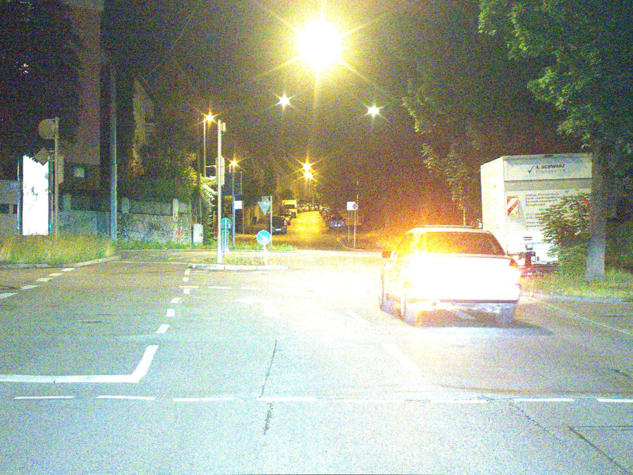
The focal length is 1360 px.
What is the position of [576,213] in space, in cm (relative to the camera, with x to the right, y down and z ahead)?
(605, -55, 3147)

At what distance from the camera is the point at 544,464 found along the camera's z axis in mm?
8660

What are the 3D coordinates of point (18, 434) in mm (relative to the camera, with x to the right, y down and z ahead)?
(-2104, 1375, 9571)

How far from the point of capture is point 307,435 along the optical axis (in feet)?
31.7

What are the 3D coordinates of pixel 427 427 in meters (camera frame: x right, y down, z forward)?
(0.82, 1.41, 10.08)

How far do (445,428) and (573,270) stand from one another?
20072mm

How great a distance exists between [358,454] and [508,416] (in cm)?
215

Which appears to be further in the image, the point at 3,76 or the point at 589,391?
the point at 3,76

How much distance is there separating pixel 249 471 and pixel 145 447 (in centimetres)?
115

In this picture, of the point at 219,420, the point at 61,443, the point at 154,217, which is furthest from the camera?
the point at 154,217

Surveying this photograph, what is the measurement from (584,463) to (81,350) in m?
8.20

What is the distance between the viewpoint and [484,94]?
41906 millimetres

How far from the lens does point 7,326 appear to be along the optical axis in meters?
18.6

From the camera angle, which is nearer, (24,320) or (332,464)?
(332,464)

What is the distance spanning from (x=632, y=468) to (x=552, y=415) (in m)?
2.27

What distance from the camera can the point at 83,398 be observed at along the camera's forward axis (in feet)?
38.2

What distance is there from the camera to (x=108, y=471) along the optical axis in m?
8.35

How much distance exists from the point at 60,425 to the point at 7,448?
106 centimetres

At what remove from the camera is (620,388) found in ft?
41.9

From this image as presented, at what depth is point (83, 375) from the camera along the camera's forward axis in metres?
13.3

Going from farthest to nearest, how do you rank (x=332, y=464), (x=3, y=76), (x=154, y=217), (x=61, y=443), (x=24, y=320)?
(x=154, y=217) > (x=3, y=76) > (x=24, y=320) > (x=61, y=443) > (x=332, y=464)

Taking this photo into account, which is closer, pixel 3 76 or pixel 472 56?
pixel 472 56

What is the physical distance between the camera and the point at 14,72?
4890cm
